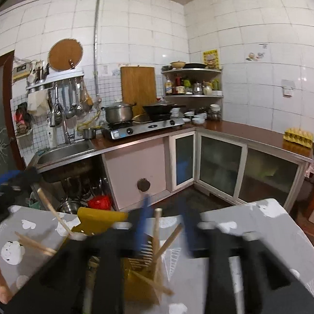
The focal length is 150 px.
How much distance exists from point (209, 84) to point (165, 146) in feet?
3.284

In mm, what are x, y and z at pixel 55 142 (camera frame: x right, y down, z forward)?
(-977, -138, 1190)

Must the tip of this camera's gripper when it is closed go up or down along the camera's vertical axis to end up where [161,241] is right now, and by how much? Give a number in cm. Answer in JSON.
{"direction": "down", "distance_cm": 15.5}

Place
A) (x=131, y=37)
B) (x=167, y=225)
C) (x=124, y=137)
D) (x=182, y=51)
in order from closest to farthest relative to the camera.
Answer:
(x=167, y=225) → (x=124, y=137) → (x=131, y=37) → (x=182, y=51)

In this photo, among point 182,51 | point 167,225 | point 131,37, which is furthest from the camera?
point 182,51

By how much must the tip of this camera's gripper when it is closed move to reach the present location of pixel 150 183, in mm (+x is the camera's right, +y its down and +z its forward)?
(-69, 210, 1247)

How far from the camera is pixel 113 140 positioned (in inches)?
44.42

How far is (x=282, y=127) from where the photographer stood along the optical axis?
1.091m

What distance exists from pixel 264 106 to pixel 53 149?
2.108 m

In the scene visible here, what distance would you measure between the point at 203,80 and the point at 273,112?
95.7cm

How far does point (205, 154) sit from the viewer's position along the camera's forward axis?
1445mm

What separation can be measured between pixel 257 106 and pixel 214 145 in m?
0.708

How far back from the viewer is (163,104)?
4.297 ft

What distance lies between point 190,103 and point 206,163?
0.946 meters

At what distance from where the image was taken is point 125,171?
3.865ft

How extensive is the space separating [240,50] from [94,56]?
1.594 meters

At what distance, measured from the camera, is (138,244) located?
0.219 feet

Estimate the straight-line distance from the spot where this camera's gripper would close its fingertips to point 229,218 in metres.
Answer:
0.310

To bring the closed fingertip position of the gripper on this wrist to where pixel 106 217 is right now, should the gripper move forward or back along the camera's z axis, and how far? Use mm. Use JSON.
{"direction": "forward", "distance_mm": 63}

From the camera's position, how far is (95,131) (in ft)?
4.329

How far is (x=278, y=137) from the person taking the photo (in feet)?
3.219

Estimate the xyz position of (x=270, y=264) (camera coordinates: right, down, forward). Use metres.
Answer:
(0.054, 0.052, 0.041)

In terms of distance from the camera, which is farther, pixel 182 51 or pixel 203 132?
pixel 182 51

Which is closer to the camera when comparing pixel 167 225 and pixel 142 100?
pixel 167 225

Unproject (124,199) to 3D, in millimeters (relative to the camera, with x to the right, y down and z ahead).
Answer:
(-288, 366, 1237)

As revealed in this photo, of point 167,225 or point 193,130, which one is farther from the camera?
point 193,130

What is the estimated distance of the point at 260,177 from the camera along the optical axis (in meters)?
0.989
